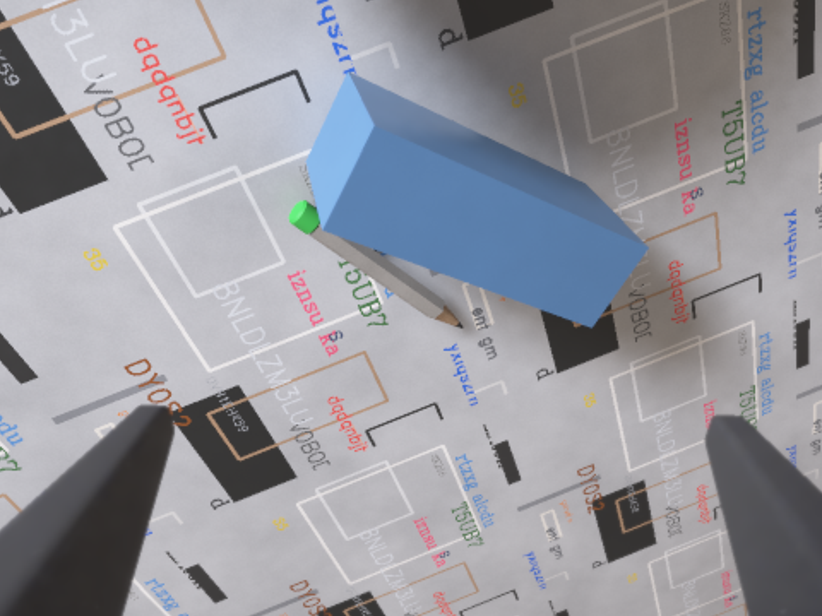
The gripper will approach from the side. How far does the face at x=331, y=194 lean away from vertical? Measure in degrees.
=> 1 deg
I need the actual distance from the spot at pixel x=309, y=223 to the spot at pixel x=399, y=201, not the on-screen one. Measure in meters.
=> 0.060 meters
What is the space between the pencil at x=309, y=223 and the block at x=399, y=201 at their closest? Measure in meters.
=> 0.013 meters
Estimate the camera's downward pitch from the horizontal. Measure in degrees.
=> 54 deg
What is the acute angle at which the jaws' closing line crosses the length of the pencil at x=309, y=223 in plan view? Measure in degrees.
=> 44 deg
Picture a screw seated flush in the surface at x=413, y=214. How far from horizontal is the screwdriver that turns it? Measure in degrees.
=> 90 deg
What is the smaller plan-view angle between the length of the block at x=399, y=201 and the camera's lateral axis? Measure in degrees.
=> 28 deg
